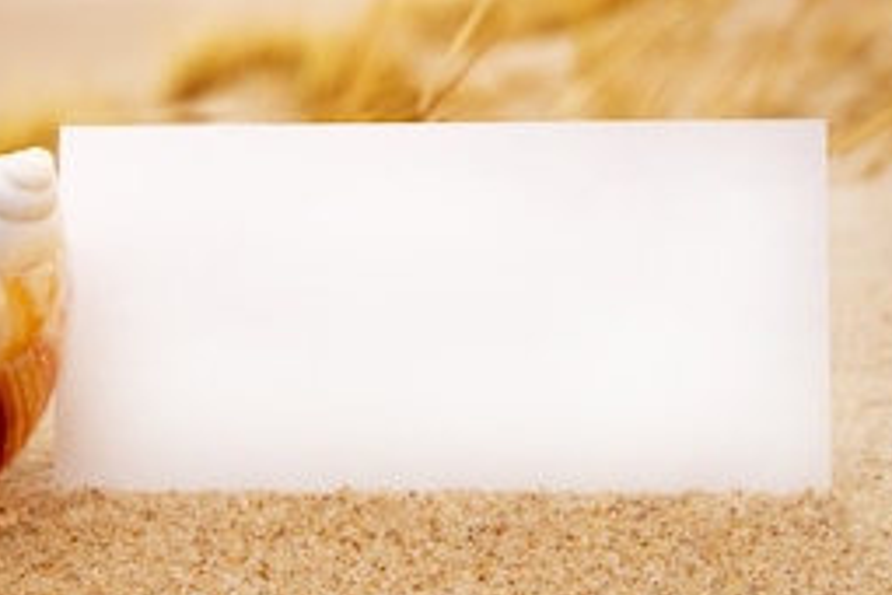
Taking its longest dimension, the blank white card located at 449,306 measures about 92mm.
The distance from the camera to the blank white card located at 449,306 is 298mm.
